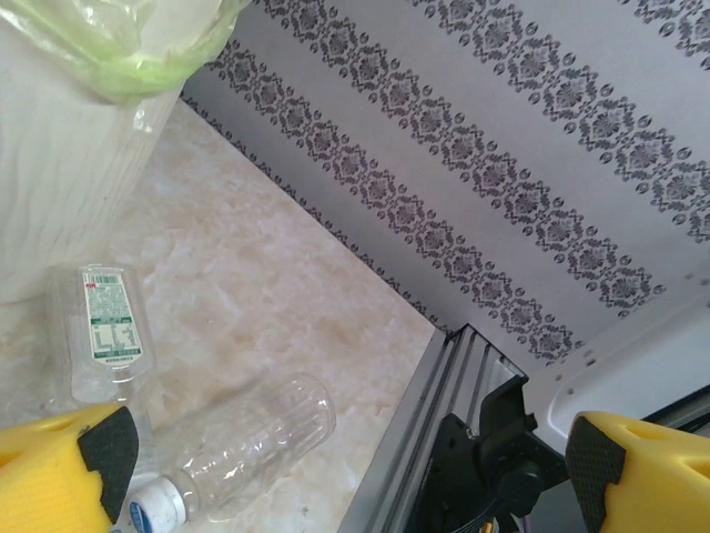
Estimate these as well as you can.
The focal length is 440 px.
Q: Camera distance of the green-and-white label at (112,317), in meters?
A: 0.304 meters or so.
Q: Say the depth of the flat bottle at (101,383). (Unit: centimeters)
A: Estimated at 28.4 centimeters.
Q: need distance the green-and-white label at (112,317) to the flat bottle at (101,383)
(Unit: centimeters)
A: Somewhere around 4.6 centimeters.
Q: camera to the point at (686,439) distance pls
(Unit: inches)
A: Close to 3.0 inches.
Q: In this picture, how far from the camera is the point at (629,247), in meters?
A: The depth is 0.577 meters.
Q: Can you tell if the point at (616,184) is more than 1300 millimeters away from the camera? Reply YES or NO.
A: NO
